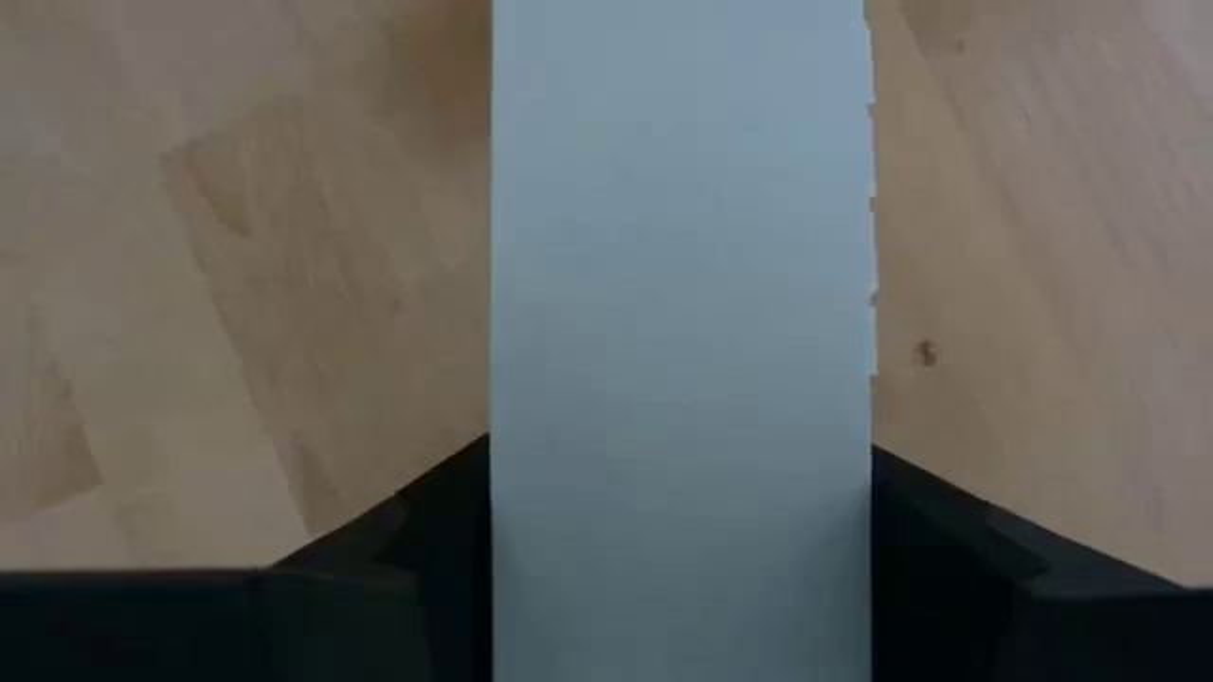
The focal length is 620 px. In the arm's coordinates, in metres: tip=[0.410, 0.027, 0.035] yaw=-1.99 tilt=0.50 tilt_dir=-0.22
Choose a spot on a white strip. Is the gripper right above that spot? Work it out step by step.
White strip: pixel (685, 277)
Where the gripper would land: (672, 448)
Offset right in the picture ≈ 0.002 m
Offset up in the picture ≈ 0.023 m
Picture right, in the arm's axes = (cos(yaw), sin(yaw)) = (cos(-1.99), sin(-1.99)) = (-0.407, -0.913)
Picture up, in the arm's axes = (-sin(yaw), cos(yaw)) = (0.913, -0.407)
Move = offset right * picture right + offset up * picture up = 0.002 * (-0.407, -0.913) + 0.023 * (0.913, -0.407) = (0.020, -0.011) m
Target = tip + move = (0.410, 0.027) + (0.020, -0.011) = (0.430, 0.016) m
Length of the move = sqrt(0.020^2 + (-0.011)^2) = 0.023 m
Lined up (within 0.02 m)? 0.023 >= 0.02, so no
